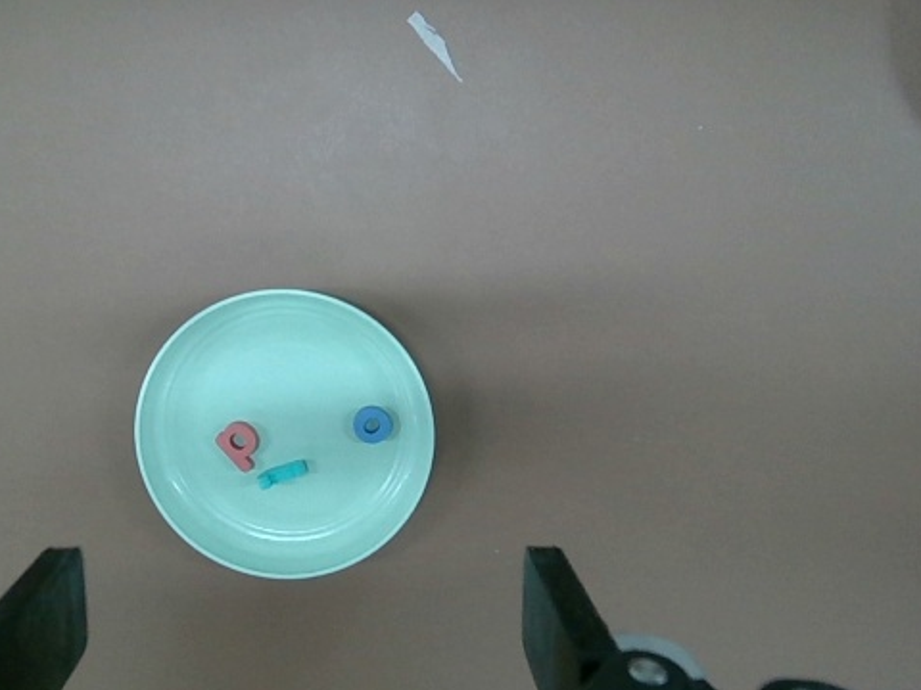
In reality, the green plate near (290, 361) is 20 centimetres wide.
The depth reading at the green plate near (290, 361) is 50 centimetres.
